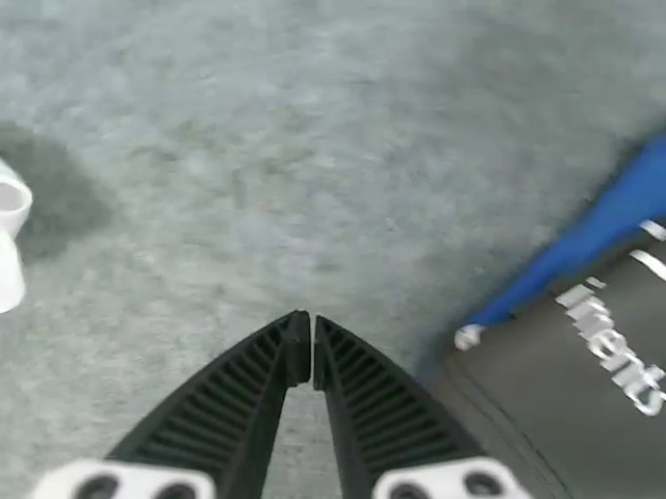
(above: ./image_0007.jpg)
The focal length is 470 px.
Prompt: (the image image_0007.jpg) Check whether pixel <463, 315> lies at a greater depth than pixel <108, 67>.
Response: Yes.

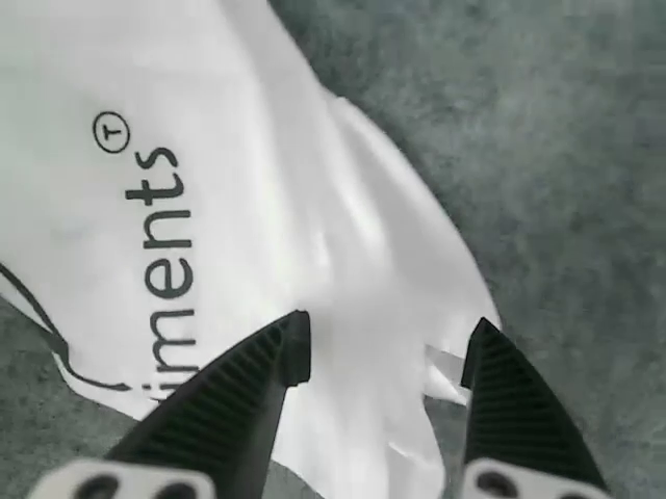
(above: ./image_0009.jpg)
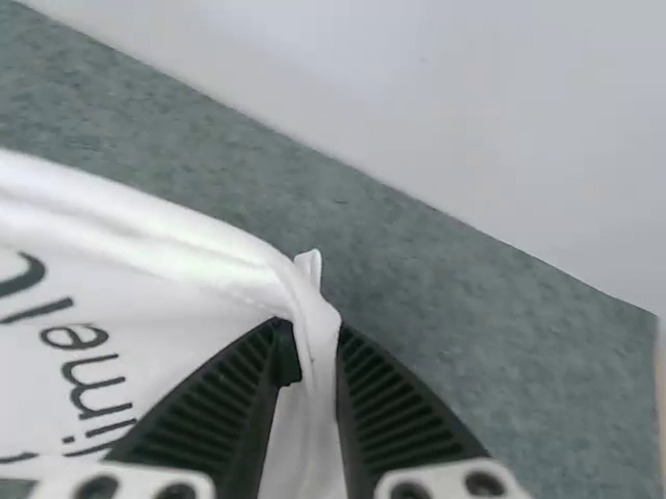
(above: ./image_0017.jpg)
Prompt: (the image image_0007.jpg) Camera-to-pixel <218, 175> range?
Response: 8.1 inches.

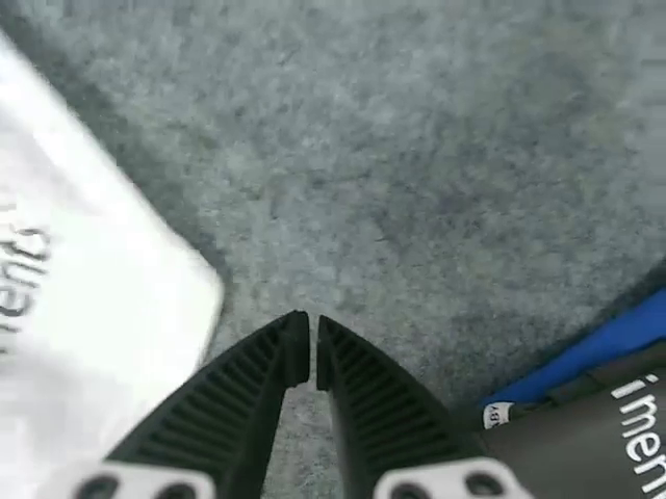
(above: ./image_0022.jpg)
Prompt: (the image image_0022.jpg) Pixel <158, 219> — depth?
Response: 6.8 inches.

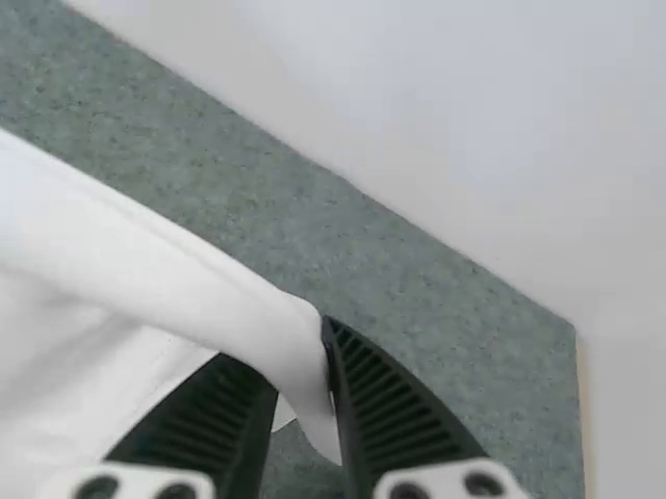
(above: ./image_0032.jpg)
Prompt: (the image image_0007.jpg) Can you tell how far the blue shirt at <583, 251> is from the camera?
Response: 7.9 inches.

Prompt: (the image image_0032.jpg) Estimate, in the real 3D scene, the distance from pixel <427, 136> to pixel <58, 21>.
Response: 14.5 inches.

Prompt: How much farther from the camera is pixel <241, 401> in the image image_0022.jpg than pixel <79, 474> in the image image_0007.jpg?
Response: 1.0 inches.

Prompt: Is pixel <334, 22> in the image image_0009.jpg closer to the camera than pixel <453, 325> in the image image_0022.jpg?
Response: Yes.

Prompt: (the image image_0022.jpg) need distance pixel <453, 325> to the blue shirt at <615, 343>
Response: 2.5 inches.

